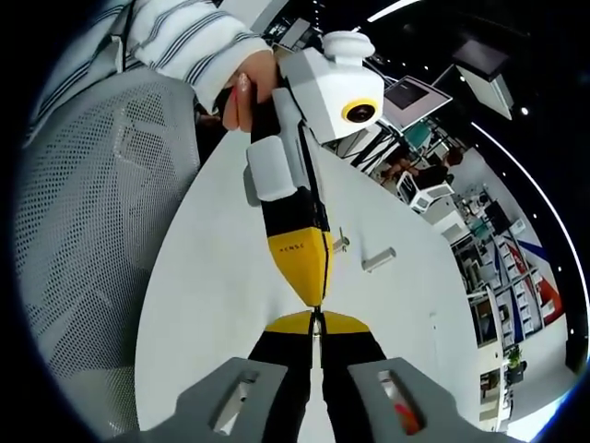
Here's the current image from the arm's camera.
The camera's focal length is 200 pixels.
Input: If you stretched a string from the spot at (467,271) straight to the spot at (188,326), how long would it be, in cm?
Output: Somewhere around 509.5 cm.
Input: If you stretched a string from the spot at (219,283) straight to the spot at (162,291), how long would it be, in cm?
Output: Somewhere around 6.6 cm.
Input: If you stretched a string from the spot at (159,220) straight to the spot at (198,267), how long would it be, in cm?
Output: Somewhere around 8.7 cm.
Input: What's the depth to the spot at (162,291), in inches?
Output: Looks like 5.8 in.
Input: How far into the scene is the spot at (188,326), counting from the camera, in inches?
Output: Roughly 5.8 in.
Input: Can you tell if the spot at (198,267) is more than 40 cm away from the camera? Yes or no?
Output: No
